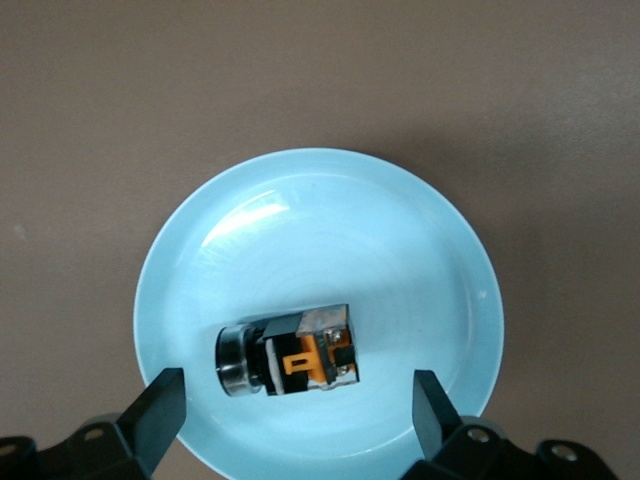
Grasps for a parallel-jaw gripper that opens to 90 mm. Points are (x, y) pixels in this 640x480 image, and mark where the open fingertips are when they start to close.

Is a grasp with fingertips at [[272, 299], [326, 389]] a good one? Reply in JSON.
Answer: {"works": true}

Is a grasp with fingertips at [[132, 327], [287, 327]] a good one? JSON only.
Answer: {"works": false, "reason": "finger_hits_object"}

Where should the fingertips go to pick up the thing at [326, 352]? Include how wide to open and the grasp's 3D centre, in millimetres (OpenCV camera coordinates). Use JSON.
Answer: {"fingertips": [[210, 337], [372, 327]], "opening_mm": 84, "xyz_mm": [-17, 45, 198]}

